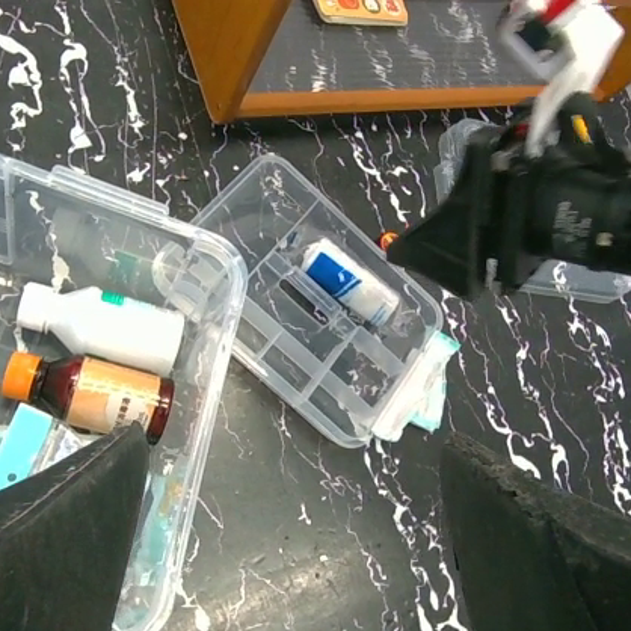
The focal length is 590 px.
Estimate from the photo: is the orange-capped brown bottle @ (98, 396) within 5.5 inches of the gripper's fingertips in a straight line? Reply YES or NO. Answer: NO
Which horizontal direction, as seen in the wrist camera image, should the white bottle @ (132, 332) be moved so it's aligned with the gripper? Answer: right
